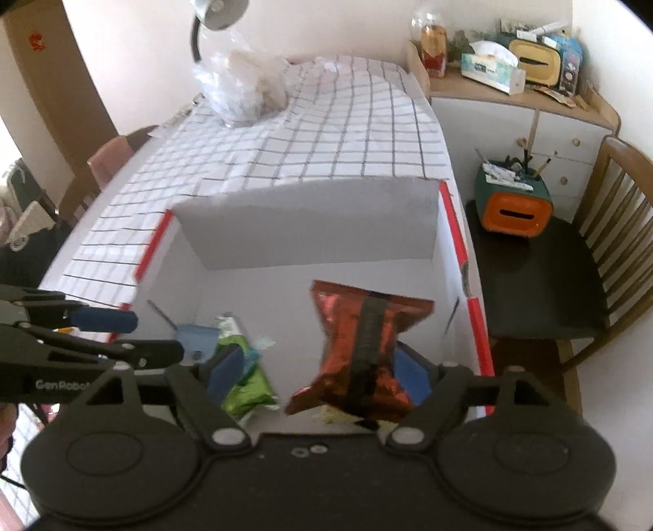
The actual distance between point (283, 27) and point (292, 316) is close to 37 inches.
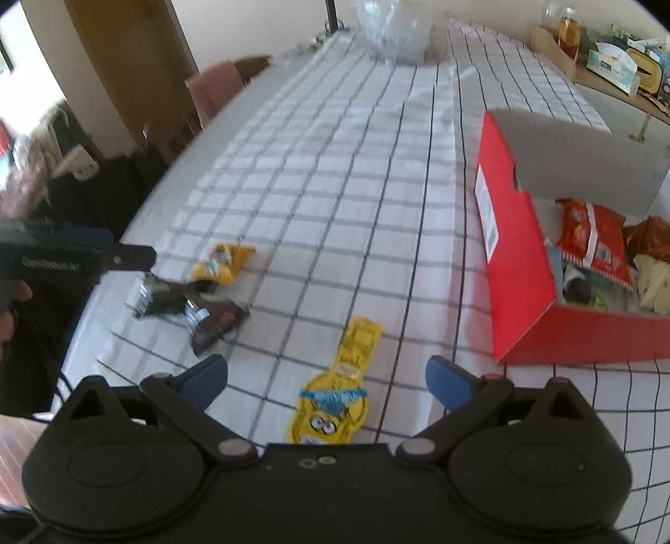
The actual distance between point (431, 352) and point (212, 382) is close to 7 inches.
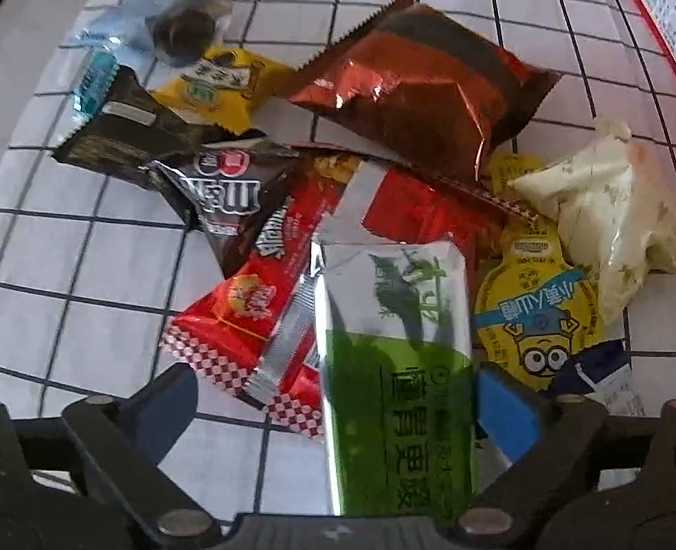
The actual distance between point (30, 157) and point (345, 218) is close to 7 inches.
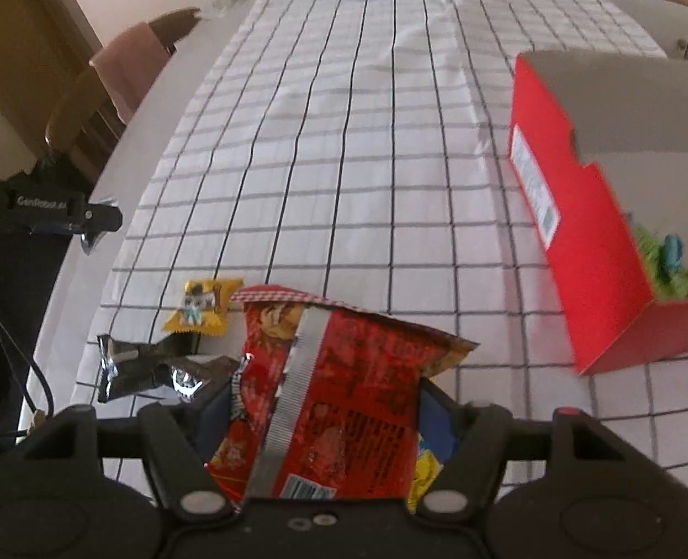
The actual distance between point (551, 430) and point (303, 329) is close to 3 inches.
